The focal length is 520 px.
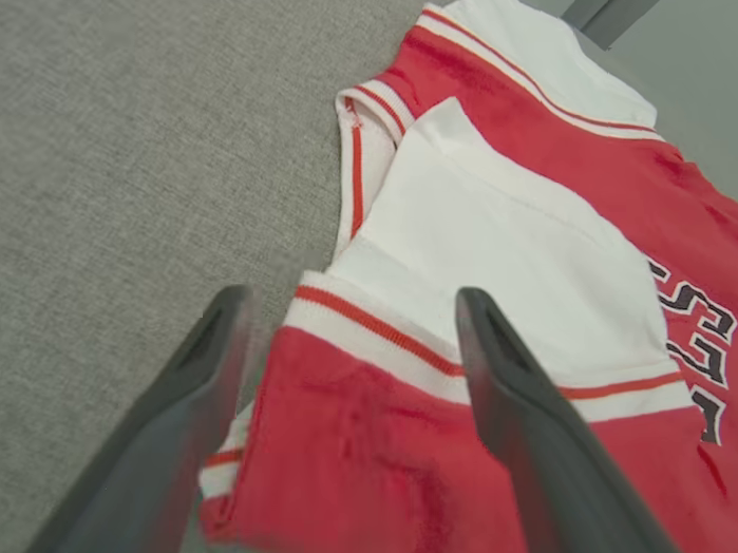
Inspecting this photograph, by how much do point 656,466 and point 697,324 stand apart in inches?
3.77

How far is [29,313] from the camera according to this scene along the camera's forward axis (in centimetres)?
12.4

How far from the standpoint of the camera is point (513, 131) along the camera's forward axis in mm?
236

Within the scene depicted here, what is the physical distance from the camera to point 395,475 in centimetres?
13.5

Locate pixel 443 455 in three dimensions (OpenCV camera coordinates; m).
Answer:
(0.021, 0.049, 0.143)

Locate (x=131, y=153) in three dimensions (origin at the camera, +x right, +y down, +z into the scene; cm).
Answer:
(-7.3, -3.8, 15.3)

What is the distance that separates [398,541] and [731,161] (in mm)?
386

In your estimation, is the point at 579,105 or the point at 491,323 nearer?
the point at 491,323

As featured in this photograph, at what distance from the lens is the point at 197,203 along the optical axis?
15.6cm

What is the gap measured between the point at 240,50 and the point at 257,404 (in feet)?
0.450

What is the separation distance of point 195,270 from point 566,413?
0.109 metres

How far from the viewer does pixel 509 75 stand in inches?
9.63

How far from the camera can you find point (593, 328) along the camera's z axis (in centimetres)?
19.2

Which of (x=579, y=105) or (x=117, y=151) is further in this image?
(x=579, y=105)

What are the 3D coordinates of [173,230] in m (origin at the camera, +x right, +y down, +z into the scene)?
(-0.058, -0.014, 0.149)

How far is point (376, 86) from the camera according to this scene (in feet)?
0.665

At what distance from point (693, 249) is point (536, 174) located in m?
0.106

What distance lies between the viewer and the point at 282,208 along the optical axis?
0.169 metres

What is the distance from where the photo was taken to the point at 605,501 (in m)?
0.065

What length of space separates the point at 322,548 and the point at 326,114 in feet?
0.485

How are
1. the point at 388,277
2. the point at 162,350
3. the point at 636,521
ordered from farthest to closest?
the point at 388,277, the point at 162,350, the point at 636,521

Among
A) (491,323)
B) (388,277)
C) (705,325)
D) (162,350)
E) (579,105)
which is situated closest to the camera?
(491,323)
